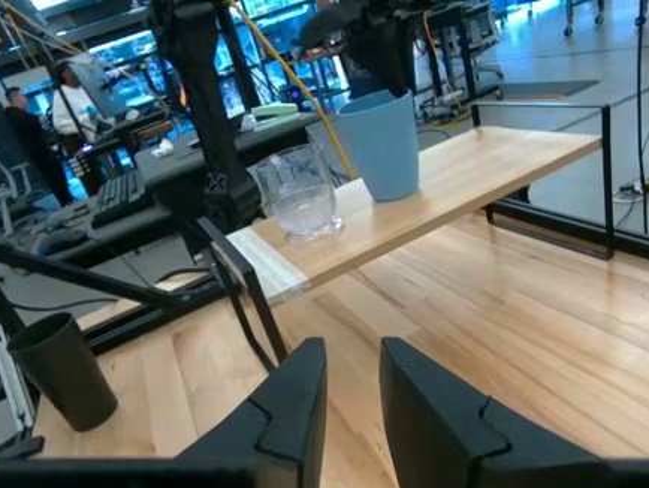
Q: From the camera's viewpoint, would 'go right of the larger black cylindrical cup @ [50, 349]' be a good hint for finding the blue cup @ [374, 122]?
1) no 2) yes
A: 2)
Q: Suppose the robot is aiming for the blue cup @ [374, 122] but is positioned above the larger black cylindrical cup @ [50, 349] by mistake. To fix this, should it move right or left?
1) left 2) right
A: 2)
